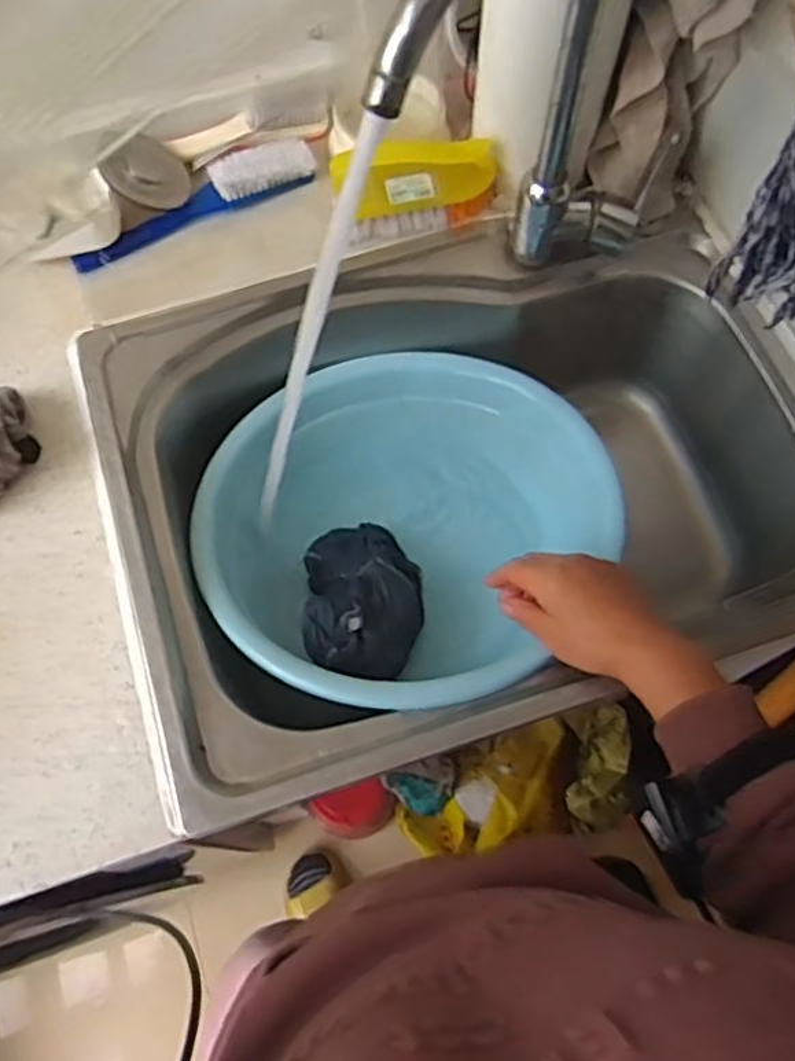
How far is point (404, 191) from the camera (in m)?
0.67
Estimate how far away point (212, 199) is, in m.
0.70
